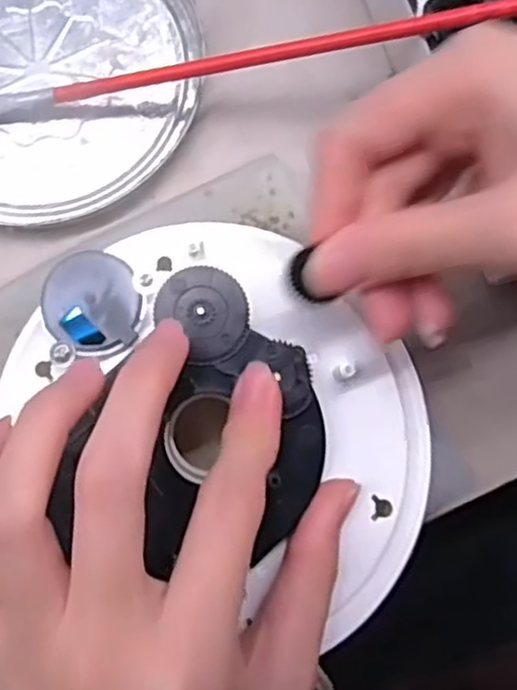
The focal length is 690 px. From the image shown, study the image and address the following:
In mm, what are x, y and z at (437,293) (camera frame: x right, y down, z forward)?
(45, -15, 183)

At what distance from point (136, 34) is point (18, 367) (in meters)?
0.142

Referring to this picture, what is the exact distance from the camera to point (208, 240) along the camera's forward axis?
21.5 centimetres

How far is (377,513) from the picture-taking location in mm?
208

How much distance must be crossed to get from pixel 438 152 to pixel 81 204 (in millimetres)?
134

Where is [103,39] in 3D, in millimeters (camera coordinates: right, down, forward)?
(-62, -122, 254)

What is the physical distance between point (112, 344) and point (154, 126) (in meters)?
0.100

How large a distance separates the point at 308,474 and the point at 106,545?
0.068m

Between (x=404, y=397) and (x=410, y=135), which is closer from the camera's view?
(x=410, y=135)

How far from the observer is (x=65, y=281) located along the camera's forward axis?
198 millimetres

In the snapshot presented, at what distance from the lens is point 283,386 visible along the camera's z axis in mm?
193

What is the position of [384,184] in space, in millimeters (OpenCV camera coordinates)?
(32, -42, 176)

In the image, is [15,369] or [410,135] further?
[15,369]

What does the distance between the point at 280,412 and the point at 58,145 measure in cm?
13.9

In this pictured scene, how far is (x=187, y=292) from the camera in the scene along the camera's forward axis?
19.7 centimetres

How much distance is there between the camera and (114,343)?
199 millimetres

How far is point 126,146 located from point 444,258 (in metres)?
0.143

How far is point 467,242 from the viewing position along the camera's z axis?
153 millimetres

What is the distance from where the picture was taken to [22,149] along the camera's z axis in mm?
249

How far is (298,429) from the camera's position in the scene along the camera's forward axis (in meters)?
0.198

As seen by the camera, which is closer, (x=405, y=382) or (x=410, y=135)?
(x=410, y=135)
